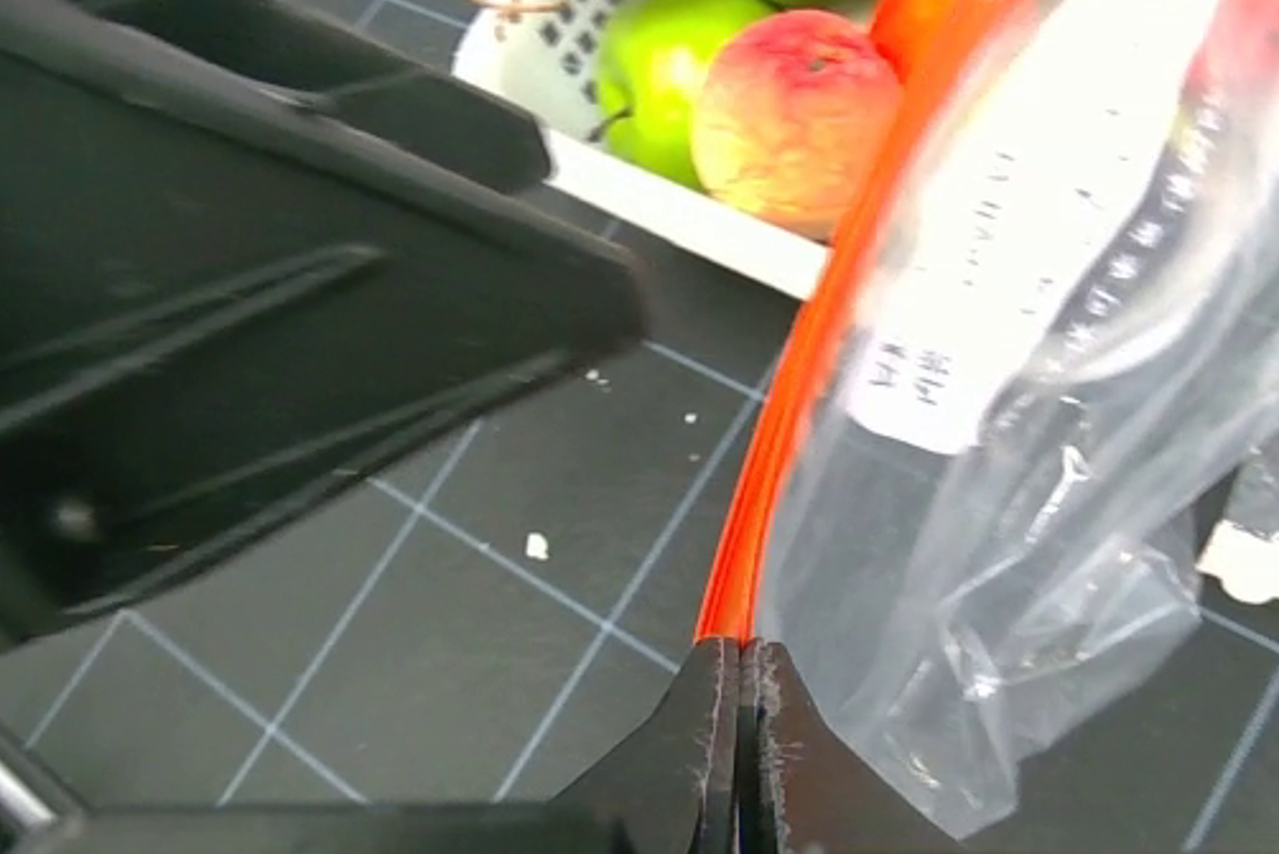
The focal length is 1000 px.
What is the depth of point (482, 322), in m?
0.123
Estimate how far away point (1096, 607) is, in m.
0.327
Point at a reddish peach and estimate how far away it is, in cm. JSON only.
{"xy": [796, 105], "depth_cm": 27.7}
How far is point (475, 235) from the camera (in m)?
0.117
